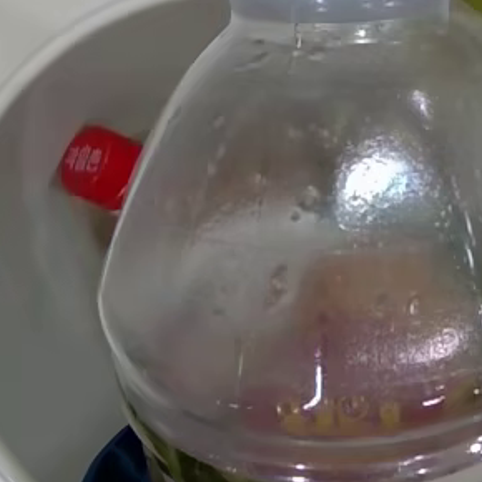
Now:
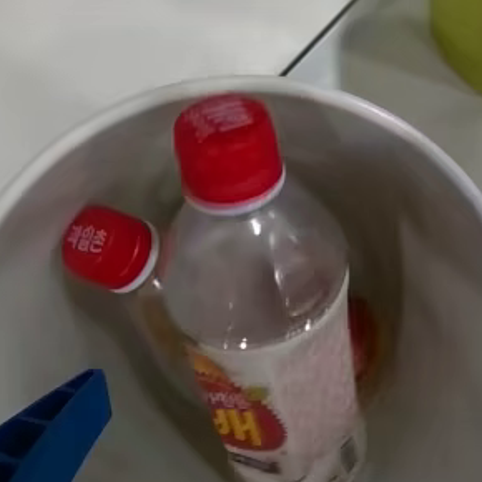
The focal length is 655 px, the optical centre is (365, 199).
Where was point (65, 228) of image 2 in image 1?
[62, 150]
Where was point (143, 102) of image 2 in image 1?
[123, 4]
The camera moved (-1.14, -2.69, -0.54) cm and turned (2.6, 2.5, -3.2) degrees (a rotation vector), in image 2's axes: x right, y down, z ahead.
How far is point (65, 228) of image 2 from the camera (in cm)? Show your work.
In image 1: (62, 150)
Lens distortion: small
Without the rotation = (62, 150) rotated by (-2.6, -2.5, 3.2) degrees = (30, 161)
Parallax in y = 161 − 228 = -67 px
Pixels from centre = 161 − 199 = -38 px
Depth = (focal length × move down − pixels from centre × move ahead) / parallax = (655 × (-2.69) − (-38) × (-0.54)) / (-67) = (-1761.95 − 20.52) / (-67) = -1782.47 / (-67) = 26.6 cm
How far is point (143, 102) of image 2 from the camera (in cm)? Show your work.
In image 1: (123, 4)
Lens distortion: small
Without the rotation = (123, 4) rotated by (-2.6, -2.5, 3.2) degrees = (104, 19)
Parallax in y = 19 − 102 = -83 px
Pixels from centre = 19 − 199 = -180 px
Depth = (focal length × move down − pixels from centre × move ahead) / parallax = (655 × (-2.69) − (-180) × (-0.54)) / (-83) = (-1761.95 − 97.2) / (-83) = -1859.15 / (-83) = 22.4 cm
